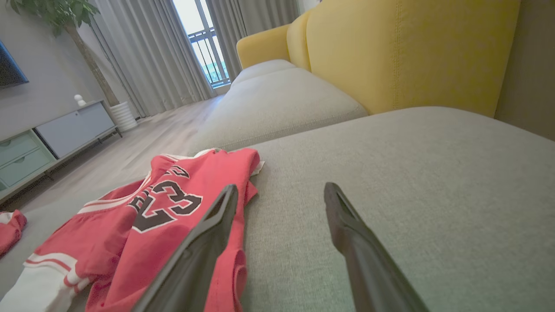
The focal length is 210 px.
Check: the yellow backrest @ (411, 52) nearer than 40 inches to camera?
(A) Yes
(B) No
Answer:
(A)
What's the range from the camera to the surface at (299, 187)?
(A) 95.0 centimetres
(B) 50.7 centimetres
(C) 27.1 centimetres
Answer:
(C)
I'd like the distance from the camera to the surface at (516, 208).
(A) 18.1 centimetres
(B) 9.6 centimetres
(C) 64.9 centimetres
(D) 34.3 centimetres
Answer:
(A)
